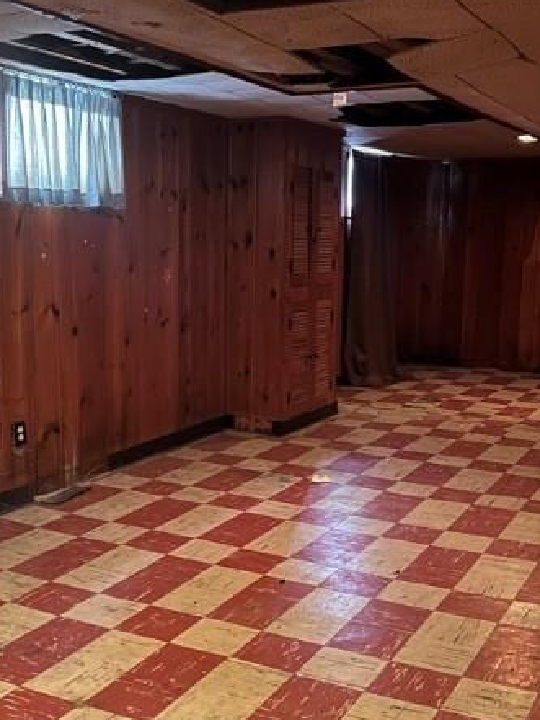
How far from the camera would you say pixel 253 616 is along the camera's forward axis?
3.24 m

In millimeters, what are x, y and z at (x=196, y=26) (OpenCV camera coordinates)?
(-247, -1115, 2989)

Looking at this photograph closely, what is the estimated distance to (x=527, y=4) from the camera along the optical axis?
2661mm

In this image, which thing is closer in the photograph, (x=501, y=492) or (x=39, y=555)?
(x=39, y=555)

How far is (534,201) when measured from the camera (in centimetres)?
880

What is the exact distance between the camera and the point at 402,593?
137 inches

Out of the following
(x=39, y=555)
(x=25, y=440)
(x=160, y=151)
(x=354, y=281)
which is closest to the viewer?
(x=39, y=555)

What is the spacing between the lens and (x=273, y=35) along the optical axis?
3.10m

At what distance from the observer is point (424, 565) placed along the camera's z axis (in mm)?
3780

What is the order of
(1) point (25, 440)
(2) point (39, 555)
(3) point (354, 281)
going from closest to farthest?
(2) point (39, 555) → (1) point (25, 440) → (3) point (354, 281)

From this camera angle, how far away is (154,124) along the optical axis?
5.26 m

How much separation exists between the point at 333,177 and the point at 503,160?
2.95 meters

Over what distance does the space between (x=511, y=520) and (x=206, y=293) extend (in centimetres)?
253

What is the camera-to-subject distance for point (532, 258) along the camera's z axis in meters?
8.87

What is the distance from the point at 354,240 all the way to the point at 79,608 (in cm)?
525

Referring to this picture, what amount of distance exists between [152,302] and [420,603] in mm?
2674

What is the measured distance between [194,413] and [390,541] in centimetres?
215

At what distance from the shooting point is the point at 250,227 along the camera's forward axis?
19.7ft

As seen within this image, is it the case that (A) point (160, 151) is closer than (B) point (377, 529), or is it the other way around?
(B) point (377, 529)

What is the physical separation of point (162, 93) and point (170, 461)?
2.12 metres

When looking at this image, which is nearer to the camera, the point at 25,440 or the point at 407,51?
the point at 407,51

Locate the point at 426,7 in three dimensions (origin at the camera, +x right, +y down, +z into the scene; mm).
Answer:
(473, -1066, 2720)

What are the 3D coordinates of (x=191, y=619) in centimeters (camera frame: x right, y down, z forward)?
(-28, 94, 320)
